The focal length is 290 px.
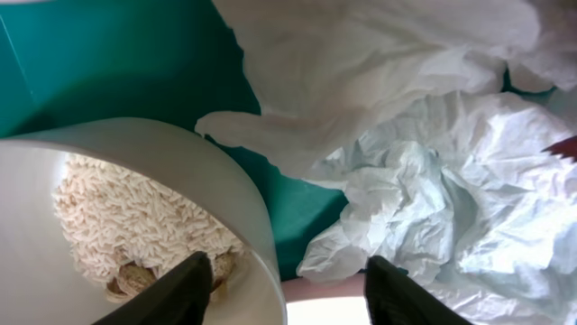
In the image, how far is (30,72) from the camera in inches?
4.16

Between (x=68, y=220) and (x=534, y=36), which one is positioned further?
(x=68, y=220)

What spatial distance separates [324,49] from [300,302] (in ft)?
0.365

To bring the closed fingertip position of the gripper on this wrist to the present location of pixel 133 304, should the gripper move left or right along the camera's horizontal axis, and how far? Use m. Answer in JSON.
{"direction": "left", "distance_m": 0.031}

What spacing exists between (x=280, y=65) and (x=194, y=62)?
1.67 inches

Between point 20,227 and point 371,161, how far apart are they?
0.143 meters

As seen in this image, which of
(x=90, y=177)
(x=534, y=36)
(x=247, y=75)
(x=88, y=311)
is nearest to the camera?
(x=534, y=36)

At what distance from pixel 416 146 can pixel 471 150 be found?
1.9cm

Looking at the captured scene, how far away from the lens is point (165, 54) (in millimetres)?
100

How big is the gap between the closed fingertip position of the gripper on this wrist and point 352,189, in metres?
0.036

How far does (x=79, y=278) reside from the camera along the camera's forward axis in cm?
14.0

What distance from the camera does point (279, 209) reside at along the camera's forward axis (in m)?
0.129

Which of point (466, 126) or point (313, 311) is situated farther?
point (313, 311)

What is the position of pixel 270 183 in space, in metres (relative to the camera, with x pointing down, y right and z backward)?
(0.008, -0.008, -0.123)

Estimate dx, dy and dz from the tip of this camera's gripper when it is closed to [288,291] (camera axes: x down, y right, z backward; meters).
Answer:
(0.027, 0.001, -0.043)

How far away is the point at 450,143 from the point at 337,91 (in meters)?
0.038

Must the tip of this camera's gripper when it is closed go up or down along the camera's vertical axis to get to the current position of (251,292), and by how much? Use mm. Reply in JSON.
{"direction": "down", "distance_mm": 25}

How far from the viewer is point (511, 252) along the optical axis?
0.091 m

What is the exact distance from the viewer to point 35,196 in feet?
0.388

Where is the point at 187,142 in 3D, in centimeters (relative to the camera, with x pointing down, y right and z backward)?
(-0.7, -3.4, -9.8)

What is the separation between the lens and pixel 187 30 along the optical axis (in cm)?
9.6

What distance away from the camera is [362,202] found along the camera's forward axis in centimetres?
10.8

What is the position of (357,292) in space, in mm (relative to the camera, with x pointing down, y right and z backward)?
(56, 29, -126)

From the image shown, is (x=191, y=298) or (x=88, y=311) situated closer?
(x=191, y=298)

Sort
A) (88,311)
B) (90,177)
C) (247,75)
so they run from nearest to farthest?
(247,75)
(90,177)
(88,311)

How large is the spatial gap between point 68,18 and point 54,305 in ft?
0.407

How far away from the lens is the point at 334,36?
6.6cm
